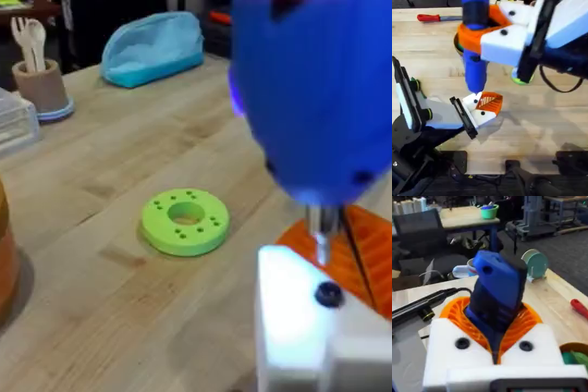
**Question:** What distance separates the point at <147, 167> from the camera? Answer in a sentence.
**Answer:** Along the camera's viewing axis, the point at <147, 167> is 50.9 cm out.

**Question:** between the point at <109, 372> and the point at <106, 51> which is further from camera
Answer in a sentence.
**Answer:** In terms of distance to the camera, between the point at <109, 372> and the point at <106, 51> the larger belongs to the point at <106, 51>.

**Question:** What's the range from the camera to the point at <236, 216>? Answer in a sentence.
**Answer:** The distance between the lens and the point at <236, 216> is 43.9 cm.

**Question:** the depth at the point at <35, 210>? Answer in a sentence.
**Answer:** From the lens, the point at <35, 210> is about 43.6 cm away.

